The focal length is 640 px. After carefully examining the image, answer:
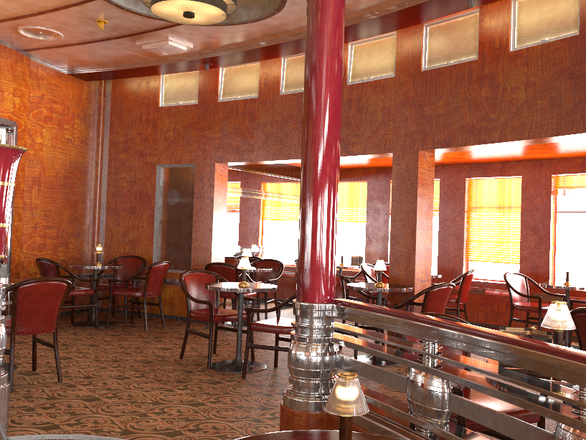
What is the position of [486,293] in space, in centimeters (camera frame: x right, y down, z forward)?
(265, 100, 863)

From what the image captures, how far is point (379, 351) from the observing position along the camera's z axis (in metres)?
2.90

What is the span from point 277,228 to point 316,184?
647 cm

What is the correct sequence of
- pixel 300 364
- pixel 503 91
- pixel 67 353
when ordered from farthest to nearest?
pixel 67 353
pixel 503 91
pixel 300 364

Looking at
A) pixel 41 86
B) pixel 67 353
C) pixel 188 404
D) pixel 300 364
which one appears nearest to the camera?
pixel 300 364

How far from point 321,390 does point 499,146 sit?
3409mm

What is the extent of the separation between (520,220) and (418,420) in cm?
633

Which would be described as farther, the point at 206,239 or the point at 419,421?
the point at 206,239

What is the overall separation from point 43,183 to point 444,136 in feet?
16.3

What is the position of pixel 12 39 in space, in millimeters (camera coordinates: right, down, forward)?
(-3079, -1979, 7065)

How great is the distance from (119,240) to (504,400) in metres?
7.44

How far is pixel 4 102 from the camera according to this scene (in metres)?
7.17

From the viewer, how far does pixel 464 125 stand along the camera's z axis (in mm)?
5828

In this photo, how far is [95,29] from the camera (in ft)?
21.5

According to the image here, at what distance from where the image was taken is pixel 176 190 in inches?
337

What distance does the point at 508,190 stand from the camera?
27.9 feet

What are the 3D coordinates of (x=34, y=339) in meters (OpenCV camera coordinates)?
(-2.08, 0.96, 5.22)

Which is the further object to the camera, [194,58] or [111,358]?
[194,58]

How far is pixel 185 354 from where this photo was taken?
20.2 feet

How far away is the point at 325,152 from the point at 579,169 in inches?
221

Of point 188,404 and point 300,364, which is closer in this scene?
point 300,364

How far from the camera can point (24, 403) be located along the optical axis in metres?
4.32

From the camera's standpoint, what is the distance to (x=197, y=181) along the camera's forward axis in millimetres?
8331
